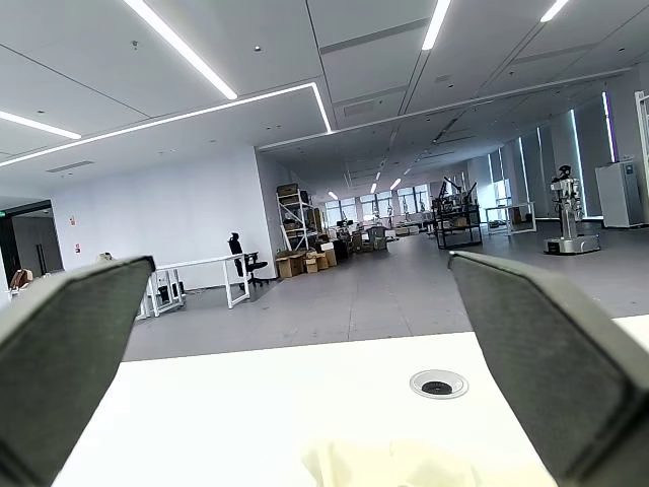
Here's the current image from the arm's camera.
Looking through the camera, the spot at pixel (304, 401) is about 39.6 cm away.
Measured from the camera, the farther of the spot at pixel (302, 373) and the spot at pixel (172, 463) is the spot at pixel (302, 373).
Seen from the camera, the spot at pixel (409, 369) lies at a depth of 42.7 cm.
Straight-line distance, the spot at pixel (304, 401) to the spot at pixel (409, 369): 15.0 cm.
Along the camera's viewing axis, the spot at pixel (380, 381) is 40.8 cm out.
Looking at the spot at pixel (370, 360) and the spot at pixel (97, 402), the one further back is the spot at pixel (370, 360).
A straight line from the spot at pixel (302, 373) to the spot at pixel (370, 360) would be 10.6 cm long.
